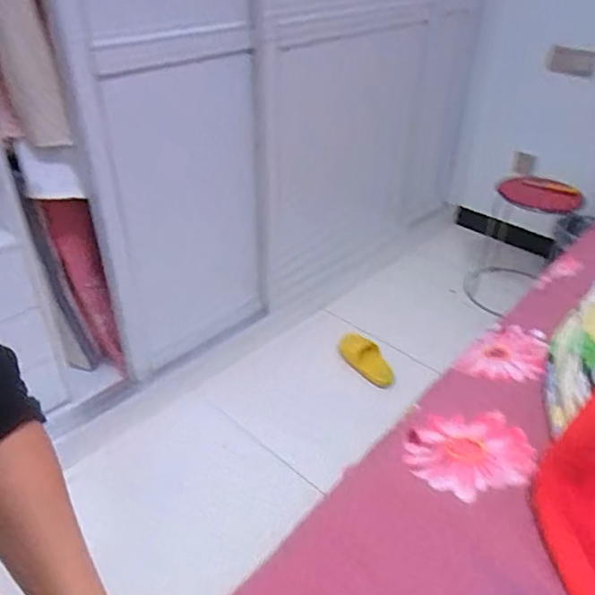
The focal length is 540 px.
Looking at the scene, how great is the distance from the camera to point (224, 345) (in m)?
1.753

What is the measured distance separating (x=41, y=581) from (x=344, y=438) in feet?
4.321

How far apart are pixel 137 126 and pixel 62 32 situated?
1.518 ft

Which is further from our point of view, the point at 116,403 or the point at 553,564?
the point at 116,403

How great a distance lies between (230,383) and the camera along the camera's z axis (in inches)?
68.20

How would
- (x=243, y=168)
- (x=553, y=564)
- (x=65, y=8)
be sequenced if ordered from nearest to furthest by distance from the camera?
(x=553, y=564)
(x=65, y=8)
(x=243, y=168)

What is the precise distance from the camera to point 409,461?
0.815 metres

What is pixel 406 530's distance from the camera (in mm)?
712

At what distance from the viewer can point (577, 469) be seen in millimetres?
754

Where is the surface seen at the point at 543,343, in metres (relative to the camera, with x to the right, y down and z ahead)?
(0.468, 0.088, 1.035)

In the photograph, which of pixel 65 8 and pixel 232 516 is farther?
pixel 232 516

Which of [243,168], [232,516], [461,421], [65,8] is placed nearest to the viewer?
[461,421]

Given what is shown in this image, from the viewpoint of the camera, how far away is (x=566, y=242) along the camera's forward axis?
215.0 centimetres

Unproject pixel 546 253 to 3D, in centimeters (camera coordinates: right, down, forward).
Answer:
(104.4, -18.6, 228.6)

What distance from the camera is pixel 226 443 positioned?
1.504 meters

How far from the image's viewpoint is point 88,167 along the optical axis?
1.176 metres

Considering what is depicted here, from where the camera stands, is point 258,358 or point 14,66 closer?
point 14,66

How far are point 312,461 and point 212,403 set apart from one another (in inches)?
13.64

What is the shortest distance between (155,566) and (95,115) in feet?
3.434

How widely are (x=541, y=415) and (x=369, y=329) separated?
1.093 meters

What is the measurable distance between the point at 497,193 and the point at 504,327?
101.0cm

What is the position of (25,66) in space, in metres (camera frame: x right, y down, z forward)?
(-0.535, -0.454, 1.071)

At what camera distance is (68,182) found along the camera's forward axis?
1.204 m
